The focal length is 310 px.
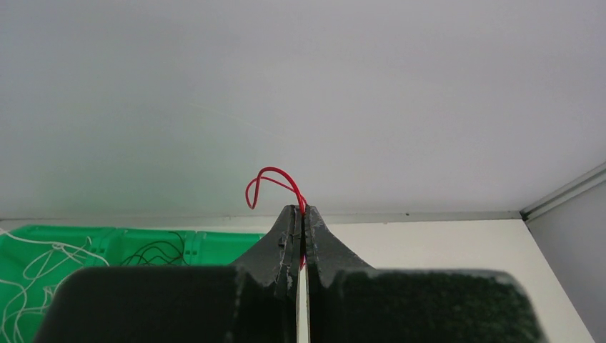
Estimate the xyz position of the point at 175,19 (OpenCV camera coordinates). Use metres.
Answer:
(-0.117, -0.138, 0.274)

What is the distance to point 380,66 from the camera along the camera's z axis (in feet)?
1.143

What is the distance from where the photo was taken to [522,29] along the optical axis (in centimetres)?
33.1

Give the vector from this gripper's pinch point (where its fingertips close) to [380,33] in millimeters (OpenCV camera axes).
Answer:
(78, -162, 163)

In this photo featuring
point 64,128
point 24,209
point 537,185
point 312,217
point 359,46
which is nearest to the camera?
point 312,217

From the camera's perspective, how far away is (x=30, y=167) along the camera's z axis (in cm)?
40.7

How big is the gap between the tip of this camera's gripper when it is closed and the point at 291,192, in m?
0.406

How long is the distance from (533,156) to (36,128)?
2.532 feet

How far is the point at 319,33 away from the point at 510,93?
0.952 ft

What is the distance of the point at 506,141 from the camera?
51.3cm

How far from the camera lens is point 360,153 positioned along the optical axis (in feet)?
1.591

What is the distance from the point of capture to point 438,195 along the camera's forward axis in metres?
0.651

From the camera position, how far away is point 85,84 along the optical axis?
316mm

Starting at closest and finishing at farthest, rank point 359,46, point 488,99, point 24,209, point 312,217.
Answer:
1. point 312,217
2. point 359,46
3. point 488,99
4. point 24,209

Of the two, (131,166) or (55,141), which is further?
(131,166)

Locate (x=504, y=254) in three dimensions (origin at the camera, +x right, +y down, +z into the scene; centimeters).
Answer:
(45.3, 18.2, 69.1)

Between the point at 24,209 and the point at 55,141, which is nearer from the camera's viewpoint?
the point at 55,141

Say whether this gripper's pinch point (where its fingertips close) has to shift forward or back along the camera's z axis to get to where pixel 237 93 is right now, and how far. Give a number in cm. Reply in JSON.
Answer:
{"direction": "forward", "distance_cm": 20.5}

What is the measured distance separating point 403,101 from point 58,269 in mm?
534

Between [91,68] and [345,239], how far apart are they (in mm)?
484

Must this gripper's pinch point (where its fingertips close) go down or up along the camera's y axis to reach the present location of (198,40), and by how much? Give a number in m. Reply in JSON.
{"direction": "up", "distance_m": 0.146}

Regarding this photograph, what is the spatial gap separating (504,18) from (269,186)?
0.390 m

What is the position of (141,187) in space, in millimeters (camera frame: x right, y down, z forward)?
(-256, 21, 477)

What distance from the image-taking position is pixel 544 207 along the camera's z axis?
75.7cm

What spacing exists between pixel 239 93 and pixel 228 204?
0.845ft

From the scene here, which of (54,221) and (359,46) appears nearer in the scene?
(359,46)

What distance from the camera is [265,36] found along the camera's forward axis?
0.299 m
